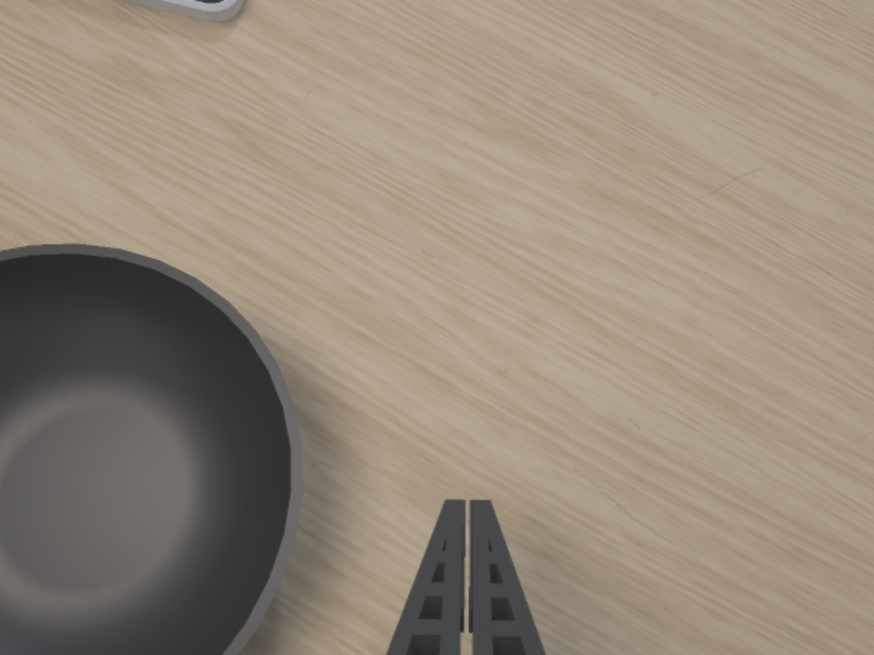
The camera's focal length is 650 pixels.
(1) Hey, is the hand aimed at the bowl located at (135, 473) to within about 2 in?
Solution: No.
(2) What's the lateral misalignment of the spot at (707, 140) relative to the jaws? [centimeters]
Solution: Right: 9.2 cm.
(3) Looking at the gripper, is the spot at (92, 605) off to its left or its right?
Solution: Left.
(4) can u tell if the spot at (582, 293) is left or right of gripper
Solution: Right.
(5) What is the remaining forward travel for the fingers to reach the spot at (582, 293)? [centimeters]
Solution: 9.5 cm.
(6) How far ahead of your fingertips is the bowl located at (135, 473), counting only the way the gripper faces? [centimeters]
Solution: 3.7 cm.
